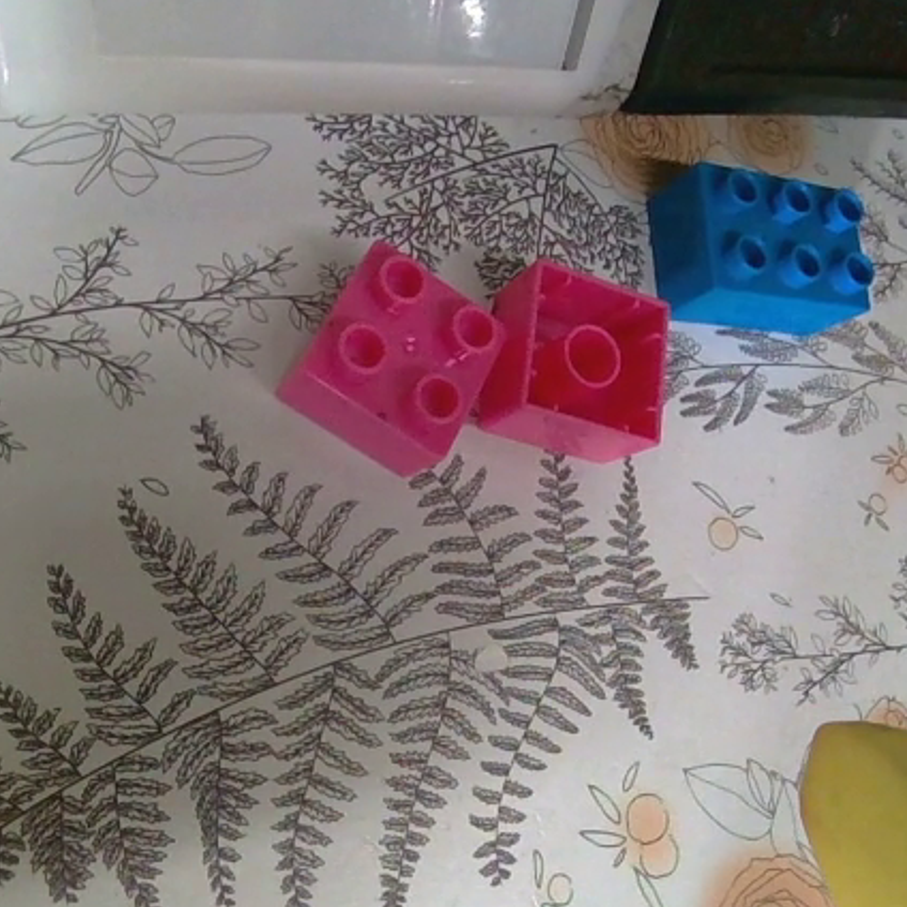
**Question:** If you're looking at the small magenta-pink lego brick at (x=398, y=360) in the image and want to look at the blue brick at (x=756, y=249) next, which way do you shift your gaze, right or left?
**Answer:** Right

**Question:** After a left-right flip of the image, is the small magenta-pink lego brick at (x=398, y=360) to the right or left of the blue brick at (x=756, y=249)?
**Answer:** Right

